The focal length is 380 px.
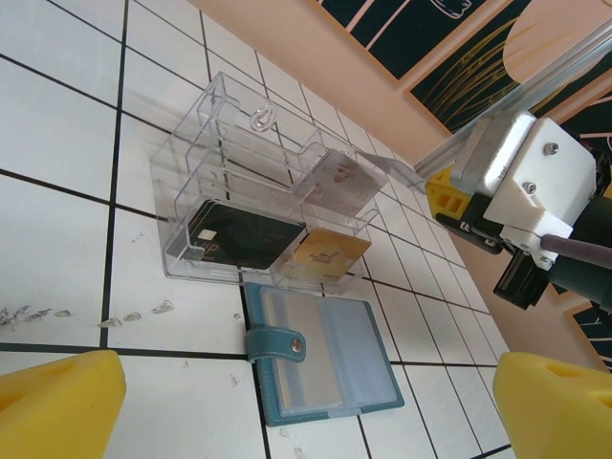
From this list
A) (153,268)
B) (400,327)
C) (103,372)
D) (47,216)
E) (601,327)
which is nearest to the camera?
(103,372)

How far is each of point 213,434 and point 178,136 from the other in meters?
0.24

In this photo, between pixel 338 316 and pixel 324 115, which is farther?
pixel 324 115

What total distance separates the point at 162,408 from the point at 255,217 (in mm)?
131

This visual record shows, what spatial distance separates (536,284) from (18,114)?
13.37 inches

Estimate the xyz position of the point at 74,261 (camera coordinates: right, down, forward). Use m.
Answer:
(-0.130, 0.017, 0.212)

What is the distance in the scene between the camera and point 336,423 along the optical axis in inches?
11.21

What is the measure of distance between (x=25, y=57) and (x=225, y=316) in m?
0.23

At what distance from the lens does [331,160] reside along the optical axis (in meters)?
0.32

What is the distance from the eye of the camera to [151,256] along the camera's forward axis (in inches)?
9.87

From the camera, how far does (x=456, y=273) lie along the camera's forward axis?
2.297 ft

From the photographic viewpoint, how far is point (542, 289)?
0.792ft

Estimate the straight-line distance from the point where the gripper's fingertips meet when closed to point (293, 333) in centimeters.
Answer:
17.7

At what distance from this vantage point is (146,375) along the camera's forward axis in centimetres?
20.6

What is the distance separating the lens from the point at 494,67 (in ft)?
2.54

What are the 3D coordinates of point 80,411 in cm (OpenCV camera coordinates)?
(-4.7, 3.8, 7.9)

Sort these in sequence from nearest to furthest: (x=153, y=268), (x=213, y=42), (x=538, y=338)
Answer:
(x=153, y=268), (x=213, y=42), (x=538, y=338)

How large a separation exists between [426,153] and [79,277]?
34.59 inches

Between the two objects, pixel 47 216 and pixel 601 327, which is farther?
pixel 601 327

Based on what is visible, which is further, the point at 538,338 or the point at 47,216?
the point at 538,338

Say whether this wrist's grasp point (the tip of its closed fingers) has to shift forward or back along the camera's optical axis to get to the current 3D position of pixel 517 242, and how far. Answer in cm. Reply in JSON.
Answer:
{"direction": "forward", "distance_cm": 7.7}

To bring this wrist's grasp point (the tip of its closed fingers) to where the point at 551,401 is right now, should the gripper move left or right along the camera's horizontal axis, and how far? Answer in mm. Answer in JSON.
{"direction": "right", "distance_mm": 48}

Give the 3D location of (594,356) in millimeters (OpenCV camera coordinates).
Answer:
(495, 212, 638)

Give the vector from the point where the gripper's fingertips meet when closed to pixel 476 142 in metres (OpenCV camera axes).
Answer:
(0.082, -0.078, 0.088)

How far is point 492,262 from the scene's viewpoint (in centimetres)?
78.3

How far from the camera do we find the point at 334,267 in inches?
14.42

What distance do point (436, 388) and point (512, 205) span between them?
12.42 inches
